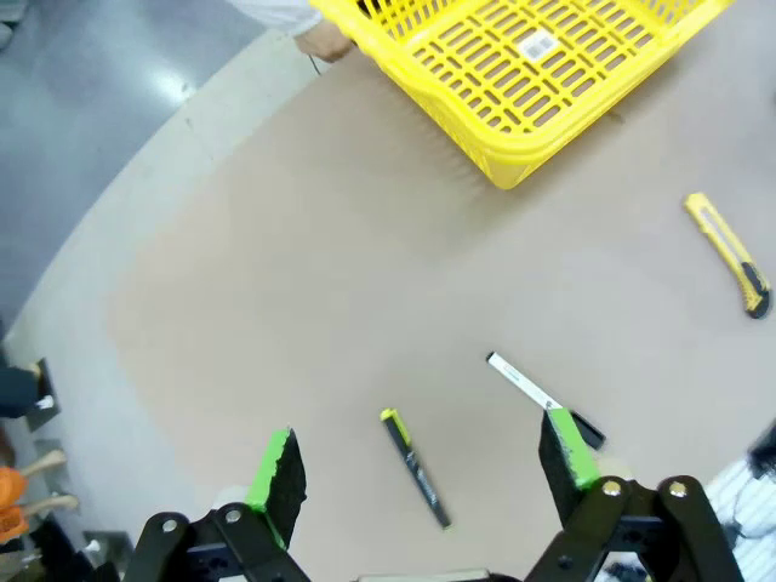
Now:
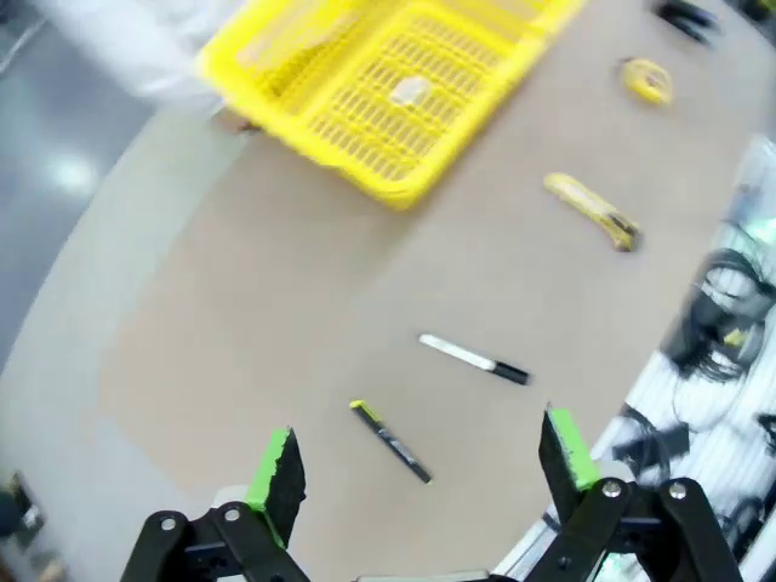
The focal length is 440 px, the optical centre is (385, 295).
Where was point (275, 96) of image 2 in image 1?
[374, 11]
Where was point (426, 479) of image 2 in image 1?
[445, 523]
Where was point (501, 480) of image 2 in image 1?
[529, 549]
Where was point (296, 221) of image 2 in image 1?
[368, 173]
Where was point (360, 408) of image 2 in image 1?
[391, 420]
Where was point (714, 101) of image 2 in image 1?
out of view
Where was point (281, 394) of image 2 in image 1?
[299, 378]
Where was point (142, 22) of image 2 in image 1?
out of view
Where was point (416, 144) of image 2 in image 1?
[536, 113]
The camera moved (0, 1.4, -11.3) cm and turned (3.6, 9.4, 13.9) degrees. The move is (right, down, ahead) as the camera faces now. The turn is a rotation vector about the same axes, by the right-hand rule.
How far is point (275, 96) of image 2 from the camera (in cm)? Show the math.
Same point in image 1: (374, 11)
Lens distortion: too large to triangulate
Depth by eye ≈ 47.0 cm
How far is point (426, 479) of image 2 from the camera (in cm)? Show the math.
Same point in image 1: (445, 523)
Lens distortion: too large to triangulate
Depth by eye ≈ 48.3 cm
